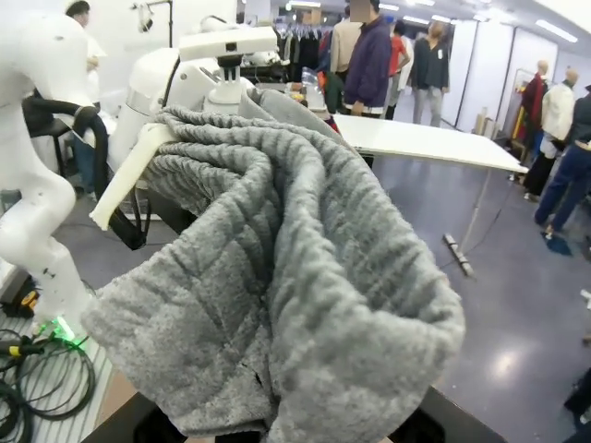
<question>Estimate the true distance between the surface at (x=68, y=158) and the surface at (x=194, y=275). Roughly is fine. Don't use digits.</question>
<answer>three hundred forty-nine centimetres</answer>
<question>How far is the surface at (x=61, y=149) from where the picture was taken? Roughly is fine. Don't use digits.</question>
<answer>two hundred fifty-eight centimetres</answer>
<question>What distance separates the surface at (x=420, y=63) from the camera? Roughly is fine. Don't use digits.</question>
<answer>three hundred fifty-five centimetres</answer>
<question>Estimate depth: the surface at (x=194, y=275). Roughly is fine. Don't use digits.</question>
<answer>eight centimetres</answer>
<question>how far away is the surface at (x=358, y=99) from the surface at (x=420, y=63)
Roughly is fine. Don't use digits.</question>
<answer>one hundred ninety-one centimetres</answer>
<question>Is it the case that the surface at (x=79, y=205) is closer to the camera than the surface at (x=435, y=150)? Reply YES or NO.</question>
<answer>NO</answer>
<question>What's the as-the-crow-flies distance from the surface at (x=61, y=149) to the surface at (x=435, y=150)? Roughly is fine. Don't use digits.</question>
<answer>three hundred fourteen centimetres</answer>
